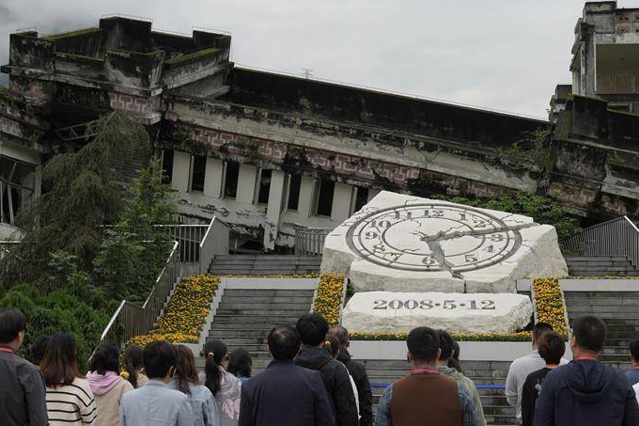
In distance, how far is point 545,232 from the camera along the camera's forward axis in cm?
1809

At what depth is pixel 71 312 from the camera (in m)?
14.7

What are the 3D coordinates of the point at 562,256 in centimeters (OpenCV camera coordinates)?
(473, 84, 1845)

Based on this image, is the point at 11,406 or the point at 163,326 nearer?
the point at 11,406

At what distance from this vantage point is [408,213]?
19.5 meters

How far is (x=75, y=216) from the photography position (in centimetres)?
1830

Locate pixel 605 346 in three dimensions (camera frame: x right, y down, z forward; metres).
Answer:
(4.63, 2.16, 15.30)

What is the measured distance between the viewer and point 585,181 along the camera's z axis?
22.2 meters

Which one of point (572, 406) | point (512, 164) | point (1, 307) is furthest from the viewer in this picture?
point (512, 164)

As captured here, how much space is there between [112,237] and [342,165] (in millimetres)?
7856

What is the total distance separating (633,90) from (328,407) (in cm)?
2824

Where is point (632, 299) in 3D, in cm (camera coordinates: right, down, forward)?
(566, 156, 1702)

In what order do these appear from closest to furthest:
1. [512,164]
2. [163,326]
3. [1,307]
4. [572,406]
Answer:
[572,406], [1,307], [163,326], [512,164]

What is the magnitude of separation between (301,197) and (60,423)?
59.7 ft

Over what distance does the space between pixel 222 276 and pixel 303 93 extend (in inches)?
409

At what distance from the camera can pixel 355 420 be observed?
5.71 m

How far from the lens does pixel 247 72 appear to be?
28400mm

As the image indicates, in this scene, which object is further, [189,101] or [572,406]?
[189,101]

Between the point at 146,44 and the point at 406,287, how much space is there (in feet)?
47.1

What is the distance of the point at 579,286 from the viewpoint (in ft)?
56.6

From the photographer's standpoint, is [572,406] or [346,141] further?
[346,141]

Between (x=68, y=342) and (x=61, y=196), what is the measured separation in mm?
12748

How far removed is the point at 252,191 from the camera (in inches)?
968
